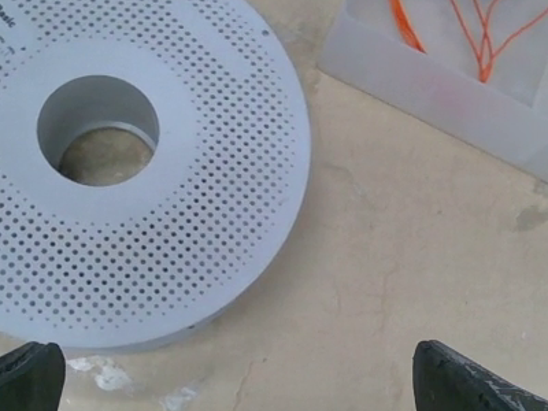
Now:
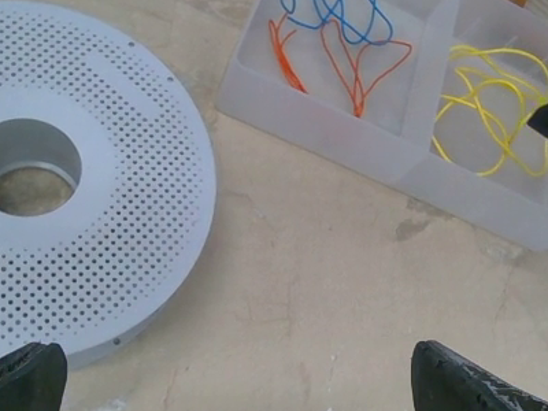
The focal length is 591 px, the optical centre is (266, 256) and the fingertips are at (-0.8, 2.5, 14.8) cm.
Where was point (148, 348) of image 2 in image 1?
[224, 334]
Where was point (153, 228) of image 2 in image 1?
[235, 206]
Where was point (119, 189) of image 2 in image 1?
[199, 160]
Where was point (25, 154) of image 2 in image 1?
[104, 113]
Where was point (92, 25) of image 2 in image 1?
out of view
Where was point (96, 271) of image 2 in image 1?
[168, 253]
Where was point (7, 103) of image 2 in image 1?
[83, 57]
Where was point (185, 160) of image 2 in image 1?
[276, 129]
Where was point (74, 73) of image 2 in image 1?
[158, 24]
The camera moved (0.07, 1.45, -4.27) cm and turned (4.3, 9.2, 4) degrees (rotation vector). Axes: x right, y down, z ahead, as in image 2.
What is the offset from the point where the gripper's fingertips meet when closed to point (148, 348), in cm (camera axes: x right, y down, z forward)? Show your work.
Match in image 1: (224, 334)
Lens distortion: small
With the camera's turn undone = (224, 334) rotated by (-4.3, -9.2, -4) degrees = (133, 388)
Parallax in y = 388 - 348 = 40 px
Pixels from centre = 388 - 256 = 132 px
Depth = (focal length * move down - pixels from centre * move ahead) / parallax = (591 * 1.45 - 132 * (-4.27)) / 40 = (856.95 - (-563.64)) / 40 = 1420.59 / 40 = 35.5 cm
Right of the camera = (x - centre x) * depth / focal length = (148 - 266) * 35.5 / 591 = -7.1 cm
Down from the camera = (y - centre y) * depth / focal length = (348 - 256) * 35.5 / 591 = 5.5 cm
From the fingertips = (right, down, depth) - fingertips = (-7.1, 5.5, 35.5) - (-0.8, 2.5, 14.8) = (-6.3, 3.0, 20.7) cm
If I closed now, would that point be between the fingertips? no
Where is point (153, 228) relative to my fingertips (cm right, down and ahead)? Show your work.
Match in image 1: (235, 206)
Lens distortion: small
With the camera's turn undone = (235, 206) rotated by (-4.3, -9.2, -4) degrees = (137, 256)
Parallax in y = 256 - 228 = 28 px
Pixels from centre = 256 - 256 = 0 px
Depth = (focal length * move down - pixels from centre * move ahead) / parallax = (591 * 1.45 - 0 * (-4.27)) / 28 = (856.95 - 0) / 28 = 856.95 / 28 = 30.6 cm
Right of the camera = (x - centre x) * depth / focal length = (153 - 266) * 30.6 / 591 = -5.9 cm
Down from the camera = (y - centre y) * depth / focal length = (228 - 256) * 30.6 / 591 = -1.4 cm
From the fingertips = (right, down, depth) - fingertips = (-5.9, -1.4, 30.6) - (-0.8, 2.5, 14.8) = (-5.1, -3.9, 15.8) cm
If I closed now, would that point be between the fingertips? no
